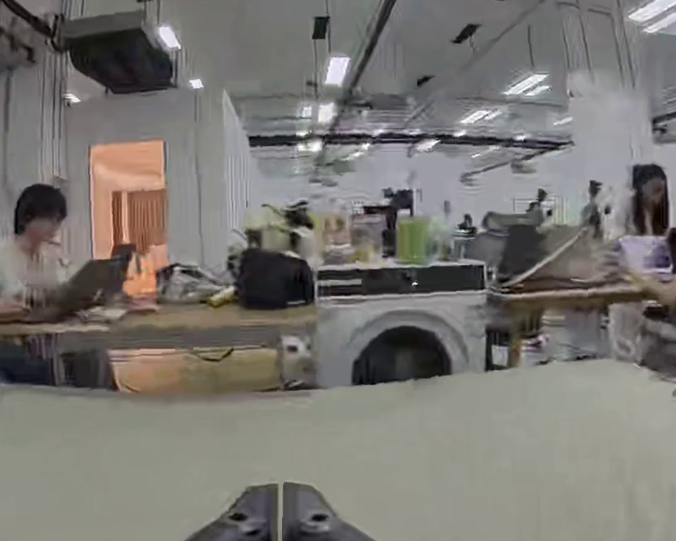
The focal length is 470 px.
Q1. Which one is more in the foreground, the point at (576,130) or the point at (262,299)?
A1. I'd say the point at (262,299).

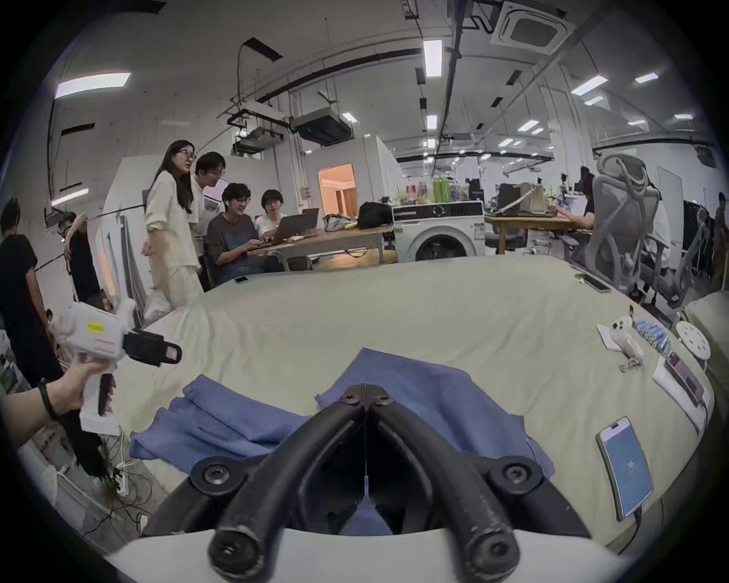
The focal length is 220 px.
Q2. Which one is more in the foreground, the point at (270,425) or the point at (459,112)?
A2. I'd say the point at (270,425).

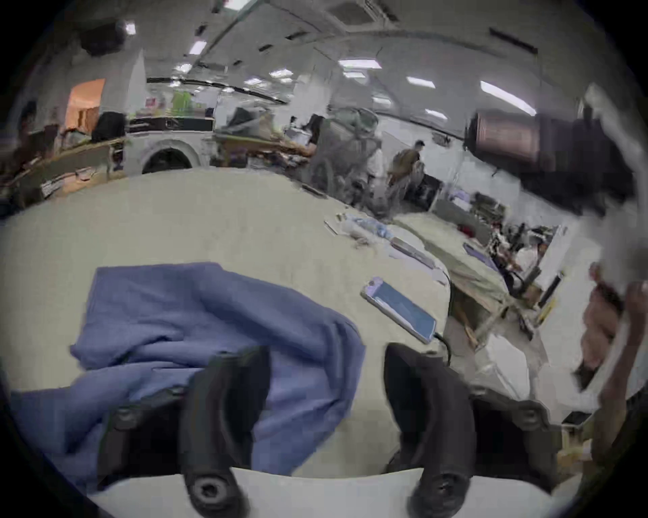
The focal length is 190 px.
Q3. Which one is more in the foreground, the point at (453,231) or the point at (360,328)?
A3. I'd say the point at (360,328).

